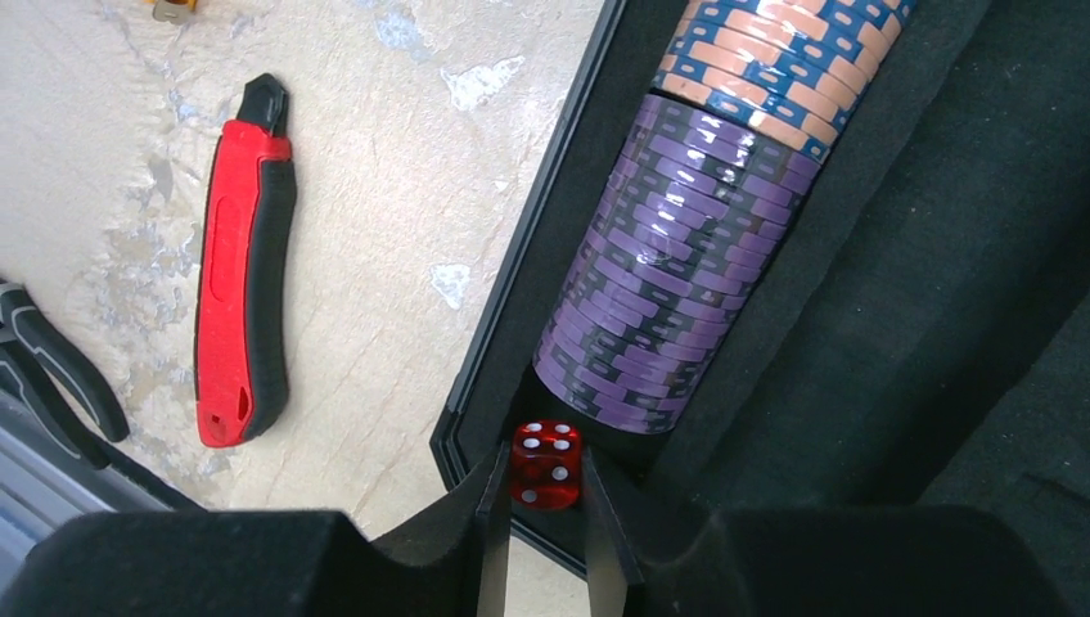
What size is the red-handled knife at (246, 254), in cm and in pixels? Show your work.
Real size: about 15.2 cm
Edge pixels: (238, 444), (254, 80)
Size in pixels = sqrt((254 - 238)^2 + (444 - 80)^2) = 364 px
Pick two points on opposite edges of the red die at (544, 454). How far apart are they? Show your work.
Real size: about 2.2 cm
Edge pixels: (543, 509), (546, 421)
Size in pixels = sqrt((546 - 543)^2 + (509 - 421)^2) = 88 px
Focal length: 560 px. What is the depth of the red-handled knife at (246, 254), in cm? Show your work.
Distance = focal length * real size / size in pixels = 560 * 15.2 / 364 = 23.4 cm
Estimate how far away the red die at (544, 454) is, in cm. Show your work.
Distance = focal length * real size / size in pixels = 560 * 2.2 / 88 = 14.0 cm
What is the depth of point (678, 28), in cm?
11.2
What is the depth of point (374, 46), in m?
0.20
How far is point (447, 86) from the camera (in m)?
0.19
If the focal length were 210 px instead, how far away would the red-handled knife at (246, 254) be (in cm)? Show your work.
Distance = focal length * real size / size in pixels = 210 * 15.2 / 364 = 8.8 cm
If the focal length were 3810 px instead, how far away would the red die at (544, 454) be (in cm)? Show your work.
Distance = focal length * real size / size in pixels = 3810 * 2.2 / 88 = 95.2 cm
